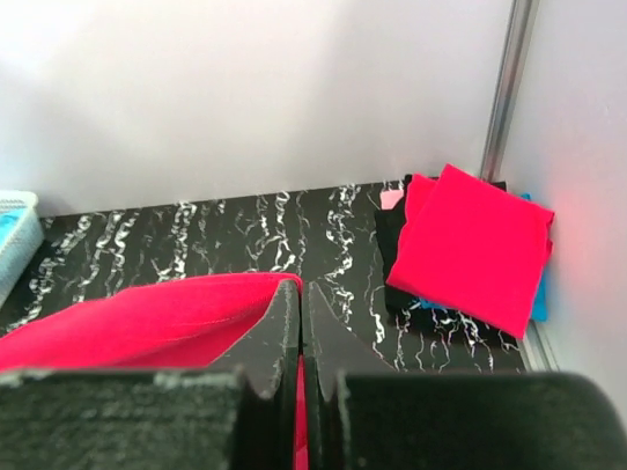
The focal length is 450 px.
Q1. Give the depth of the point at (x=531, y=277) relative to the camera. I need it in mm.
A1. 691mm.

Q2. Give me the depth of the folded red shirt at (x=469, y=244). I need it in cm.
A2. 70cm.

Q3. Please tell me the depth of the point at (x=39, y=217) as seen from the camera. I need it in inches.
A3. 40in.

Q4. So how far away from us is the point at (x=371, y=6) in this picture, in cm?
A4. 69cm.

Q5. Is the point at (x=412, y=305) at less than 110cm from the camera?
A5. Yes.

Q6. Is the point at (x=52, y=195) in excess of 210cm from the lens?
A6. No.

